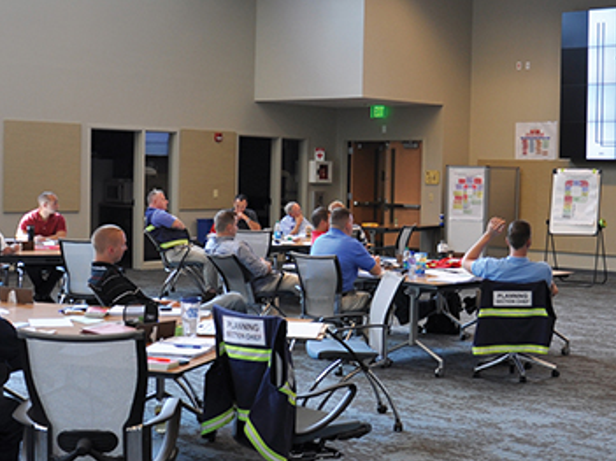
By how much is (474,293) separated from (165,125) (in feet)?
22.2

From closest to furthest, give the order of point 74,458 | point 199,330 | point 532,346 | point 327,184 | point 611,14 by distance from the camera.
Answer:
1. point 74,458
2. point 199,330
3. point 532,346
4. point 611,14
5. point 327,184

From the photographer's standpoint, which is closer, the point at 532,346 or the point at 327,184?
the point at 532,346

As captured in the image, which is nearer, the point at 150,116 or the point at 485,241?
the point at 485,241

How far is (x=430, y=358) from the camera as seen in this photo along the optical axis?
26.6 feet

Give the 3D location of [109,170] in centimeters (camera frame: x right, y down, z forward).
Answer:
(-277, -84, 1459)

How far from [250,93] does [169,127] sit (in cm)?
160

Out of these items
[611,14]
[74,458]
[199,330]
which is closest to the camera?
[74,458]

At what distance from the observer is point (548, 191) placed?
15.0 m

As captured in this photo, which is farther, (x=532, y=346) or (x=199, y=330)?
(x=532, y=346)

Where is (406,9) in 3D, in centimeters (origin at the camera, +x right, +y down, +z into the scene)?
(142, -321, 1475)

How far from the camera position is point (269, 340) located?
13.5ft

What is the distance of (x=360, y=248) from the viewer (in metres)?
7.86

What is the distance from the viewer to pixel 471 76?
1596cm

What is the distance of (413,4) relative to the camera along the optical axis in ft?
48.7

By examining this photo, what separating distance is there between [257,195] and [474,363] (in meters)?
8.73

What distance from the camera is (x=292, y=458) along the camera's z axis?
435 centimetres

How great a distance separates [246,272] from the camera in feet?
27.8

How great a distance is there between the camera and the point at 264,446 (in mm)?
4191

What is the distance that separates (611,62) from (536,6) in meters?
1.77

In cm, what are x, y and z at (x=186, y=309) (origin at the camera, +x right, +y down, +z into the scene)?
(-59, 39, 511)

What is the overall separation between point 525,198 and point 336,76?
3439 millimetres

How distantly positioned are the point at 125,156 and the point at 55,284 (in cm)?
501
